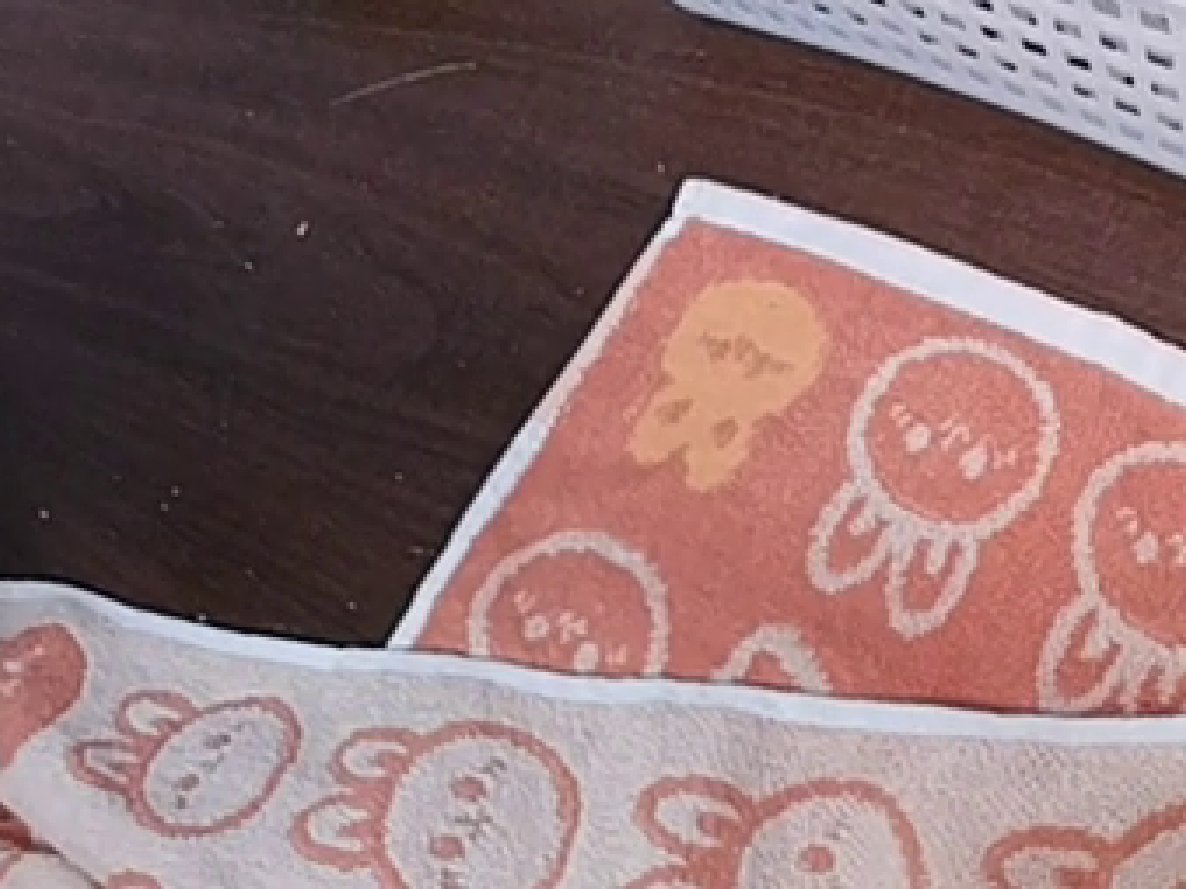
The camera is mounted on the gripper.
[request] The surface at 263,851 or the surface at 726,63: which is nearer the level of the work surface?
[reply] the surface at 726,63
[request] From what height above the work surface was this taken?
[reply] 9.6 inches
